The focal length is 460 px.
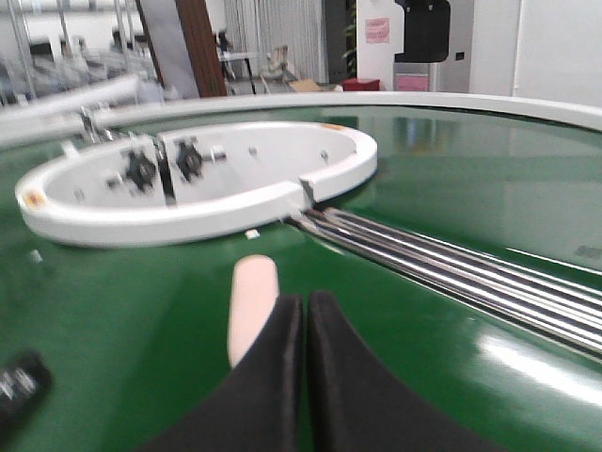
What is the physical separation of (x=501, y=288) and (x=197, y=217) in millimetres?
366

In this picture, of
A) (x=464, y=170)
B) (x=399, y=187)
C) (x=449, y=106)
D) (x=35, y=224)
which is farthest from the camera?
(x=449, y=106)

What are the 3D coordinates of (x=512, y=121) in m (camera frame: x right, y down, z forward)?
(0.506, -0.210, 1.119)

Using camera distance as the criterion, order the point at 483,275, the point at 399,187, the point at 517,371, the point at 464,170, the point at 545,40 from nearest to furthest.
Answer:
the point at 517,371 → the point at 483,275 → the point at 399,187 → the point at 464,170 → the point at 545,40

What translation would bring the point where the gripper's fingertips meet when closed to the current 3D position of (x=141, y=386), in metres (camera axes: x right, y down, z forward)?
(-0.125, 0.109, 0.248)

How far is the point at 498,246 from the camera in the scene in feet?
1.77

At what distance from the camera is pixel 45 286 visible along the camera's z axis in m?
0.53

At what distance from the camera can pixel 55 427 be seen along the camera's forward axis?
338 mm

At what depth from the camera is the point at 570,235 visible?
547 millimetres

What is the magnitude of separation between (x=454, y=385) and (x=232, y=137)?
2.924ft

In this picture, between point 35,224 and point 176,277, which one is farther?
point 35,224

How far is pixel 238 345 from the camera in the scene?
31.5 centimetres

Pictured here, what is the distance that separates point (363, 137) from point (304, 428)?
69.3 centimetres

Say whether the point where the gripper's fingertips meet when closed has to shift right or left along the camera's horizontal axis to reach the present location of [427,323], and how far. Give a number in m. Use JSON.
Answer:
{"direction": "right", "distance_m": 0.111}

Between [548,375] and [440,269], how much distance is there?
0.549 feet

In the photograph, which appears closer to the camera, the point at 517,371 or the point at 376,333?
the point at 517,371

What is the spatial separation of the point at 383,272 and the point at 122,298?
277 mm

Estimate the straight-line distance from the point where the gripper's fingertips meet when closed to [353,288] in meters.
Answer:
0.36

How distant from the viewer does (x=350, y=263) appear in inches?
20.65

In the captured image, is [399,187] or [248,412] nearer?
[248,412]

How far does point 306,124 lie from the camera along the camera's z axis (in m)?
1.09

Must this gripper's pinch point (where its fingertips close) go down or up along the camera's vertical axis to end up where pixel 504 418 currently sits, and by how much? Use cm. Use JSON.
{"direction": "down", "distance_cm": 10.7}

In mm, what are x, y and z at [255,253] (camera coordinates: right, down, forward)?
(-55, 54, 567)

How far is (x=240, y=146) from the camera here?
3.721 feet

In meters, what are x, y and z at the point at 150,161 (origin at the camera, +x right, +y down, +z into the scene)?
(-0.334, -0.108, 1.038)

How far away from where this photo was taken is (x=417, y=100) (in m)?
1.45

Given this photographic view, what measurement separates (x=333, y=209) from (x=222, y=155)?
1.699 feet
